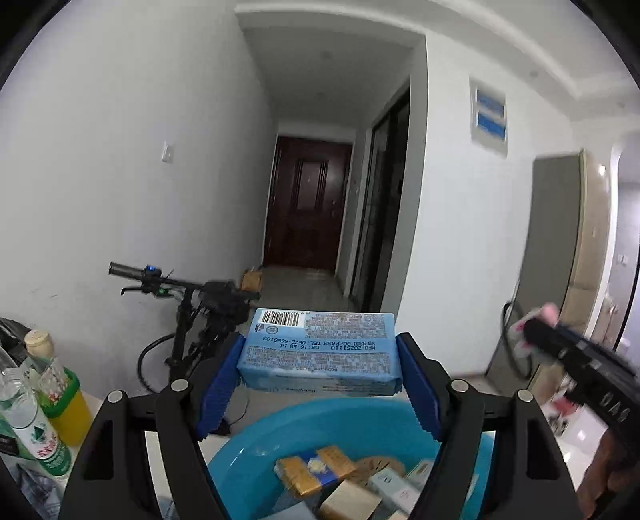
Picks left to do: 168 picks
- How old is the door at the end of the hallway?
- I can't tell the door's age from a photo.
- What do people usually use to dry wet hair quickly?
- A hair dryer
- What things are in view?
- I can see a gripper holding a light blue package, a basin with small boxes, bottles, black handlebars, a grey fridge and a dark red door.
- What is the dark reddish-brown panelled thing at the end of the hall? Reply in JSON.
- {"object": "door"}
- camera to the spot at pixel <465, 179> distance pls
Give it in cm. No need to be exact.
- ~117cm.
- Work out how far the spot at pixel <286, 440> is from the camera's viewpoint. Give it in cm. No need to be exact.
- ~23cm.
- How much distance separates the camera from the spot at pixel <329, 472> (cm)? No need to be exact.
- ~21cm.
- How far from the camera would you say the light blue wipes pack near <318, 352> is (cm)? No need to be exact.
- ~10cm.
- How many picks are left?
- There are 168 picks left to do.
